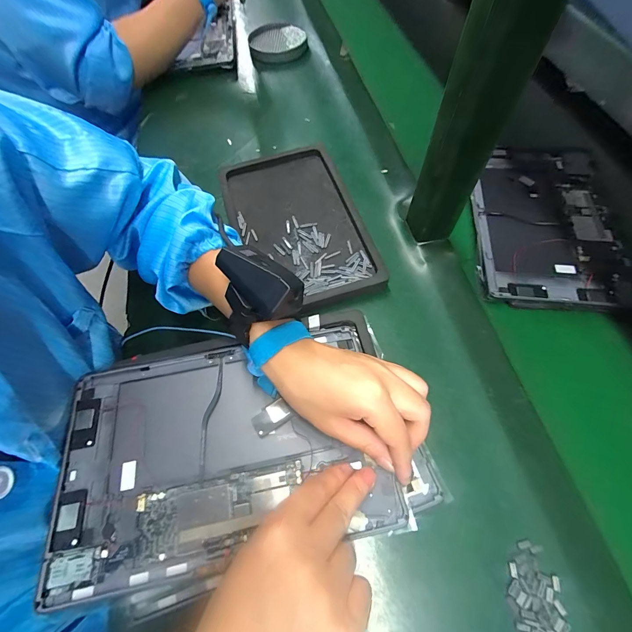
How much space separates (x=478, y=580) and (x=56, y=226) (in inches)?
16.57

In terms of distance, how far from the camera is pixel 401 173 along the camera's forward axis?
18.16 inches

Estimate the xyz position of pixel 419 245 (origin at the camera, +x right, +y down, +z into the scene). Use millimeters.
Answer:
(124, -85, 391)

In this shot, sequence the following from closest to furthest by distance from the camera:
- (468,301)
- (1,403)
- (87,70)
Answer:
(1,403) < (468,301) < (87,70)

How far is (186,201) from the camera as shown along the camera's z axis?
285 mm

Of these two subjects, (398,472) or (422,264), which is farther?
(422,264)

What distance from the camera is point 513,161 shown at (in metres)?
0.451

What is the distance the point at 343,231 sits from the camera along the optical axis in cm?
40.1

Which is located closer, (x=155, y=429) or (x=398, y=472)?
(x=398, y=472)

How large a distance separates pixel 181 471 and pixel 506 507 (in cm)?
26.7

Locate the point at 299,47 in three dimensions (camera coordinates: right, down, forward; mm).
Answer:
(-31, -494, 599)

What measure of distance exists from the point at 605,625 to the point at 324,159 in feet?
1.729

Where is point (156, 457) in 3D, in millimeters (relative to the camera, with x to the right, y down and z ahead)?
(-129, 115, 264)

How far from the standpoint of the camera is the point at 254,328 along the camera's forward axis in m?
0.256

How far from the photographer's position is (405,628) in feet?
0.787

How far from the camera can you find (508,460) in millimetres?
283

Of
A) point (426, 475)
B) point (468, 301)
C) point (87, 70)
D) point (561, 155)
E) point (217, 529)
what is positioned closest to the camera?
point (217, 529)

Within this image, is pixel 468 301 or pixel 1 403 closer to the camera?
pixel 1 403

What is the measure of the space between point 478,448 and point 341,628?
19.0 centimetres

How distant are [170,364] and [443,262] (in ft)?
1.018

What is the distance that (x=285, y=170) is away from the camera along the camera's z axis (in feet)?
1.487

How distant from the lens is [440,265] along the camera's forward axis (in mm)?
374

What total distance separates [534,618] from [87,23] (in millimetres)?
833
